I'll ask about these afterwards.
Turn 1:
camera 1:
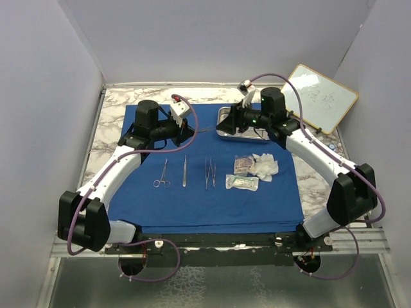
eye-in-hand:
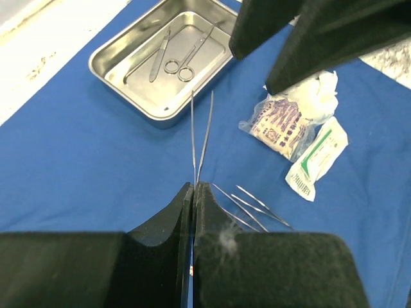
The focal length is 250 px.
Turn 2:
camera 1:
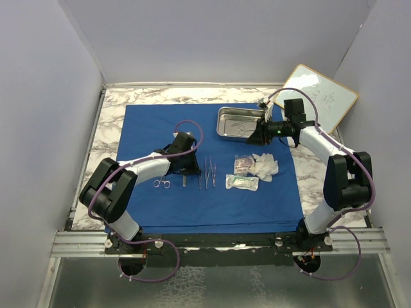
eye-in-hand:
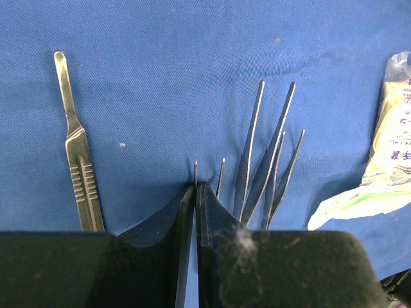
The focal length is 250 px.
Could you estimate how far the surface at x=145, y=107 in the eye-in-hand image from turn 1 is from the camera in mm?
390
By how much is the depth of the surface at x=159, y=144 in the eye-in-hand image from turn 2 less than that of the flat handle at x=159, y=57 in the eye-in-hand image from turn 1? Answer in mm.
297
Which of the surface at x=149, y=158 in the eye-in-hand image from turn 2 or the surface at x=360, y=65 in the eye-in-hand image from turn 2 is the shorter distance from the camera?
surface at x=149, y=158 in the eye-in-hand image from turn 2
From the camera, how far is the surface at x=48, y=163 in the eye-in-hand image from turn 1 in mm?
346
